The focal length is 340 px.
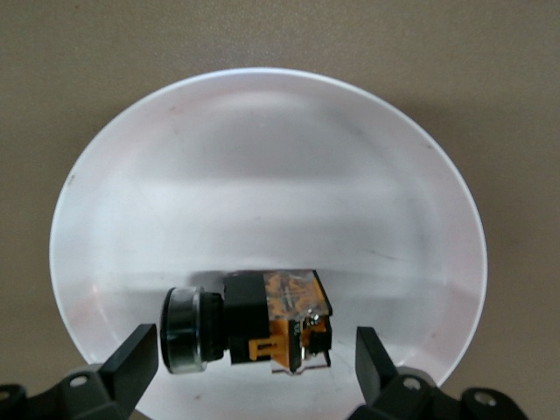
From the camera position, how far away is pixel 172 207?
15.3 centimetres

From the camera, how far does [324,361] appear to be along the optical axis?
177 millimetres

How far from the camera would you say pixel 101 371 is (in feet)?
0.372

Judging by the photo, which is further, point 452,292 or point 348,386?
point 348,386

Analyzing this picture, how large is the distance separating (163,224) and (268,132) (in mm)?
64

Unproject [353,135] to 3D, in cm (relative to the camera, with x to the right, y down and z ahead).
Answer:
(2.9, -3.1, 13.6)

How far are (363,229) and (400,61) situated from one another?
0.071 metres

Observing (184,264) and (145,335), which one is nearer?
(145,335)

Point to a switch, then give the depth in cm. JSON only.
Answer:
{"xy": [263, 319], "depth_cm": 13.4}

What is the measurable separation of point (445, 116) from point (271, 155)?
0.073 m

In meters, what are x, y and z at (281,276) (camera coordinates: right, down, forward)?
(0.000, 0.030, 0.158)

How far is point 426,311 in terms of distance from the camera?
0.161 metres

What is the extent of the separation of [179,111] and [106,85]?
3.7cm

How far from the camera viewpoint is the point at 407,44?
0.130m

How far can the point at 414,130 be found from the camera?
0.399 feet

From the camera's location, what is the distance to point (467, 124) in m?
0.139

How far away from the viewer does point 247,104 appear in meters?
0.132
